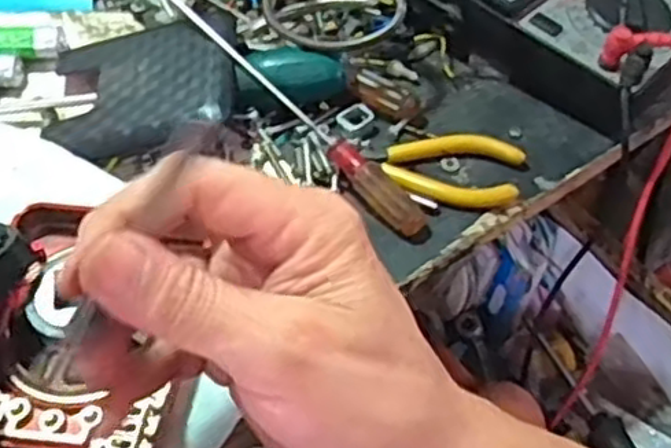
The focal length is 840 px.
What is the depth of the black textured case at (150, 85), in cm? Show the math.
Edge pixels: (42, 131), (235, 78)
Real size ≈ 10.3 cm
Size in the image = √((235 − 42)² + (131 − 78)²) = 200 px
Distance from the camera = focal length × real size ÷ size in the image = 840 × 10.3 ÷ 200 = 43.3 cm
